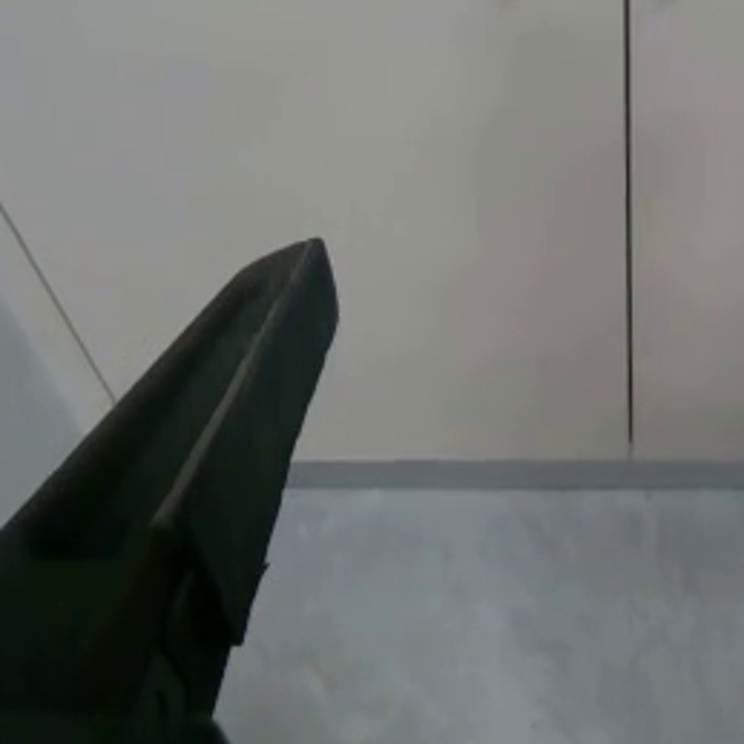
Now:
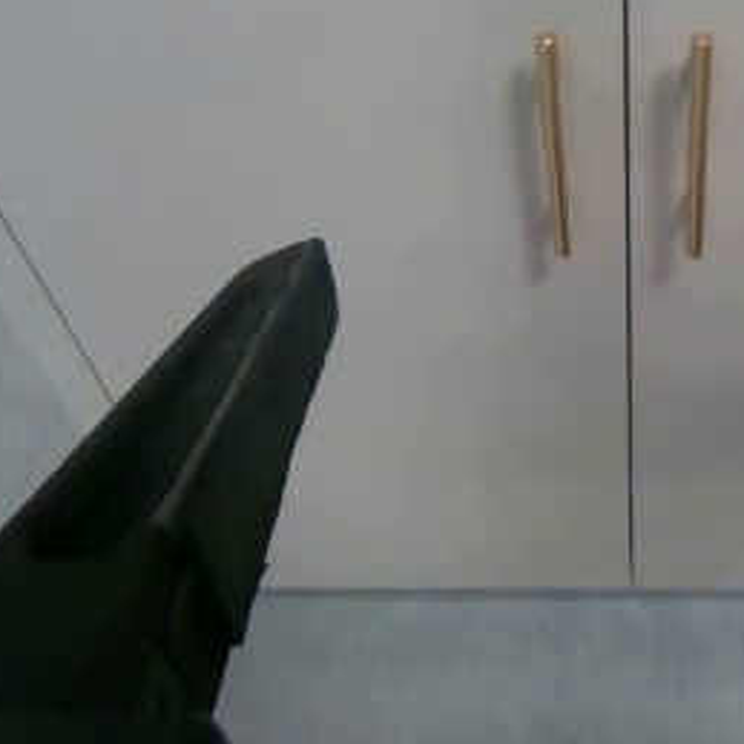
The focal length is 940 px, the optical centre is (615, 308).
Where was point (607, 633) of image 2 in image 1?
[601, 524]
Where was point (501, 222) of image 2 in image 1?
out of view
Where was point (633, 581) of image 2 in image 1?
[631, 452]
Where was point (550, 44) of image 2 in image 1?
out of view
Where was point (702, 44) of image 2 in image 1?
out of view
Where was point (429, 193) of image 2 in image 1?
out of view
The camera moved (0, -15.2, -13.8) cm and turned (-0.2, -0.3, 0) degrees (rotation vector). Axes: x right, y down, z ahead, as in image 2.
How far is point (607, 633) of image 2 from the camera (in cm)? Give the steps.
Match in image 1: (601, 524)
Lens distortion: small
Without the rotation = (601, 524) rotated by (0.2, 0.3, 0) degrees = (606, 521)
Parallax in y = 521 − 633 = -112 px
Pixels from centre = 521 − 308 = 213 px
Depth = (focal length × move down − pixels from centre × move ahead) / parallax = (940 × (-15.2) − 213 × (-13.8)) / (-112) = (-14288 − (-2939.4)) / (-112) = -11348.6 / (-112) = 101.3 cm
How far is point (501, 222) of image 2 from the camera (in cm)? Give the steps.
Match in image 1: out of view, so can't triangulate
Depth by eye ≈ 60.4 cm
